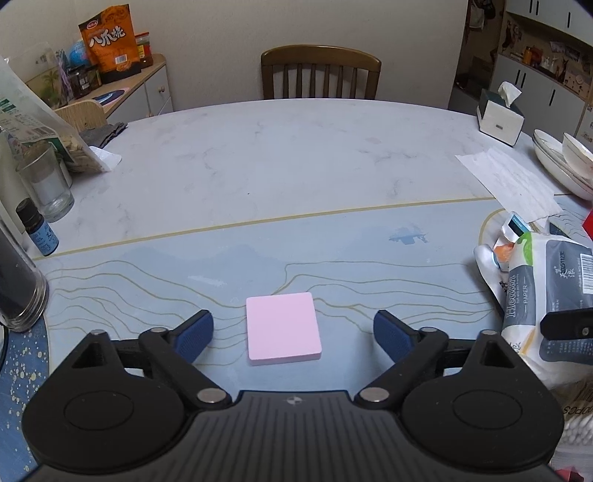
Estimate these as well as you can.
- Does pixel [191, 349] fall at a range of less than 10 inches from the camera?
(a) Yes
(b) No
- (a) Yes
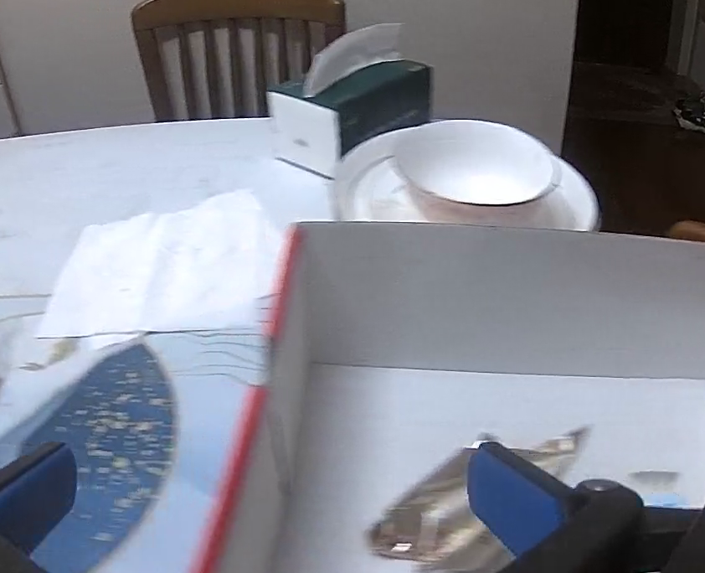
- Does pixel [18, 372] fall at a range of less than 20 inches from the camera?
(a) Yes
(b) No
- (a) Yes
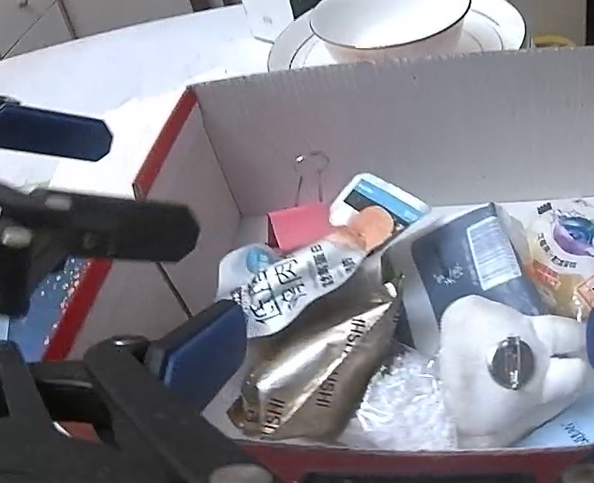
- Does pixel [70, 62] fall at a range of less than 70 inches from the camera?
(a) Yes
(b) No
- (a) Yes
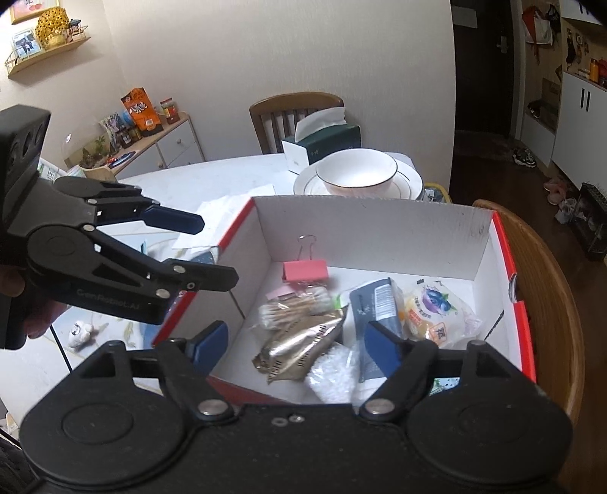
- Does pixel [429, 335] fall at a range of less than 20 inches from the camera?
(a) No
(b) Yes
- (b) Yes
